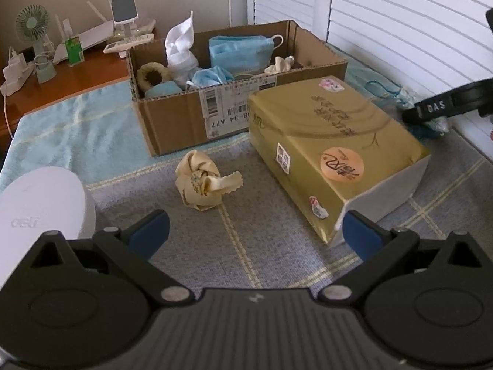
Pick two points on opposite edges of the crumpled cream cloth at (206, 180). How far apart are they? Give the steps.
Actual size ≈ 3.9 cm
Endpoints: (192, 207), (215, 164)
Apparent size = sqrt((215 - 192)^2 + (207 - 164)^2) = 49 px
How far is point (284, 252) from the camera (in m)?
0.189
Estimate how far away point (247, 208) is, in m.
0.219
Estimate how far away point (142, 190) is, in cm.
23.1
